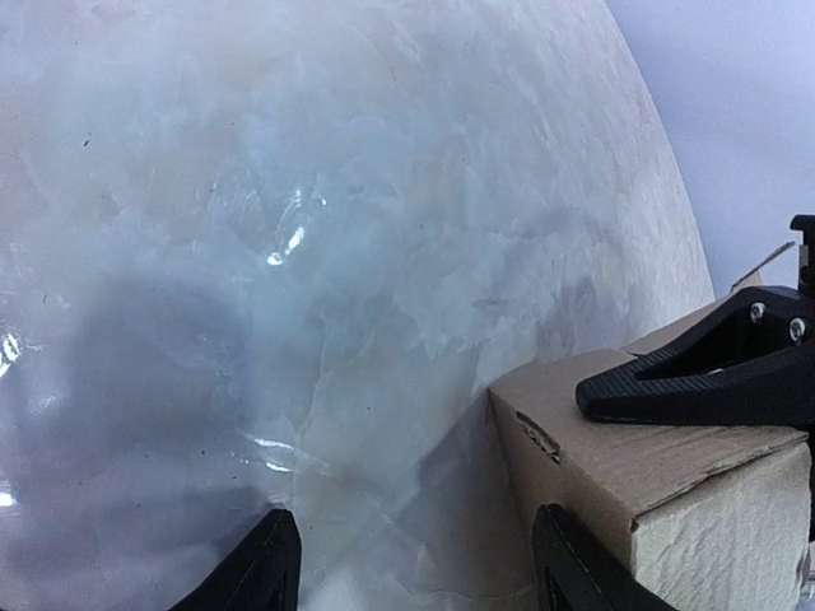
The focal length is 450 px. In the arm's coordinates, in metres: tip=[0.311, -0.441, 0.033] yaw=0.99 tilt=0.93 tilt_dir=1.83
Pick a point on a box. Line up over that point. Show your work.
Box: at (701, 508)
Where the gripper would land: (358, 510)
Error right in the picture ≈ 0.014 m
Error up in the picture ≈ 0.008 m
Picture right, in the arm's axes = (cos(yaw), sin(yaw)) = (cos(0.99), sin(0.99)) = (0.549, 0.836)
Picture up, in the arm's axes = (-sin(yaw), cos(yaw)) = (-0.836, 0.549)
Move = error right × picture right + error up × picture up = 0.014 × (0.549, 0.836) + 0.008 × (-0.836, 0.549) = (0.001, 0.016) m
Target = tip + move = (0.311, -0.441) + (0.001, 0.016) = (0.312, -0.425) m
Distance to move = √(0.001² + 0.016²) = 0.016 m
Lined up before the move (within 0.02 m)? 0.016 < 0.02, so yes
